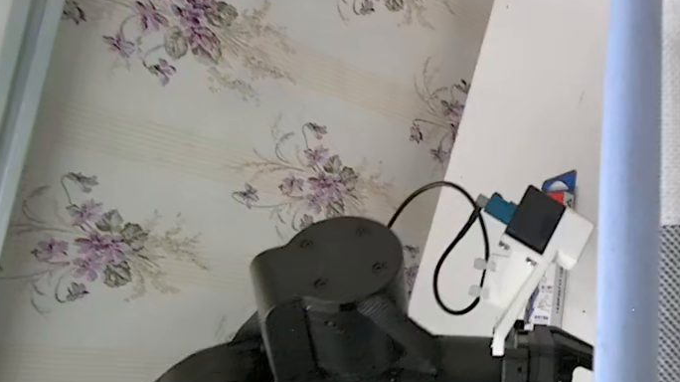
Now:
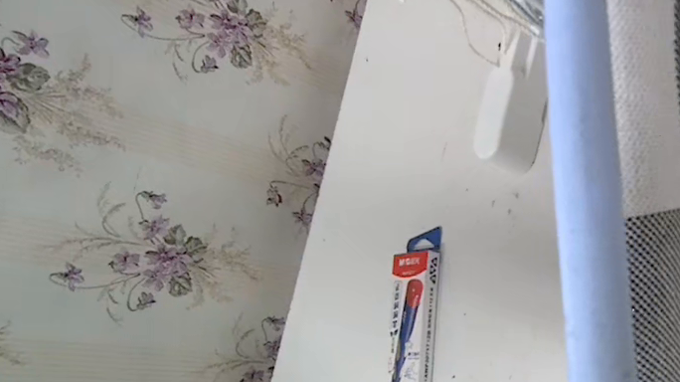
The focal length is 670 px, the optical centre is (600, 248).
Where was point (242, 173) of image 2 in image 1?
[389, 110]
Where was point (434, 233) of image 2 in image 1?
[569, 176]
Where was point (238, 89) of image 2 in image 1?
[390, 31]
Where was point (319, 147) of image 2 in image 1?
[457, 89]
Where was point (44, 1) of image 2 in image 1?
out of view
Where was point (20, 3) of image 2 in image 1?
out of view
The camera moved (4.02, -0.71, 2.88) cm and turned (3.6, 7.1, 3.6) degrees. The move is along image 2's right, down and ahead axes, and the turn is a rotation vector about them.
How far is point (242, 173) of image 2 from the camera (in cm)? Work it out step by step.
In image 1: (389, 110)
Lens distortion: small, but non-square pixels can throw off triangulation
Depth ~ 72.7 cm
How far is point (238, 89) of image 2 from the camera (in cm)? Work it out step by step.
In image 1: (390, 31)
Lens distortion: small, but non-square pixels can throw off triangulation
Depth ~ 71.1 cm
